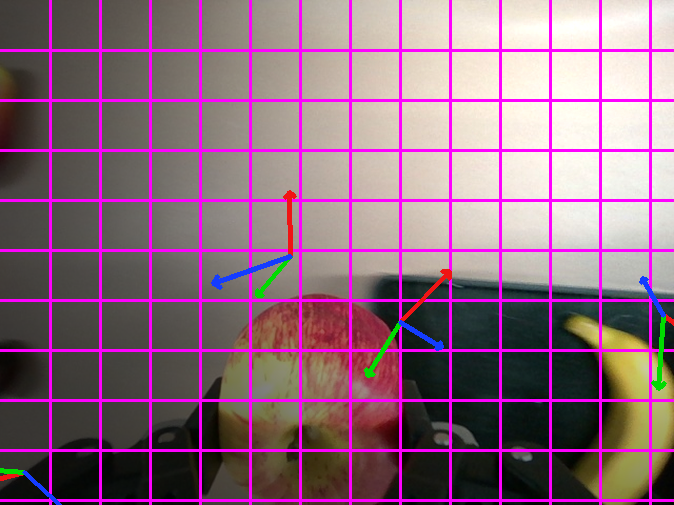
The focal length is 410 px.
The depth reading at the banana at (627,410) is 12.9 inches.
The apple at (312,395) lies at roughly 4.9 inches from the camera.
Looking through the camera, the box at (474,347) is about 14.7 inches away.
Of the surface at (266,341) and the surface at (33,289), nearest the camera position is the surface at (266,341).
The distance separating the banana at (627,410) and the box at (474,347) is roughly 5.0 inches.
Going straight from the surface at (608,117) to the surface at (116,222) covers 18.5 inches.
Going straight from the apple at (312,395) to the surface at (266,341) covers 0.9 inches.
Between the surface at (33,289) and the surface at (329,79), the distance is 14.4 inches.
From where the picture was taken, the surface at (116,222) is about 15.8 inches away.
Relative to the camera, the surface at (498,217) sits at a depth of 14.5 inches.
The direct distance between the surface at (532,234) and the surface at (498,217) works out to 1.3 inches.
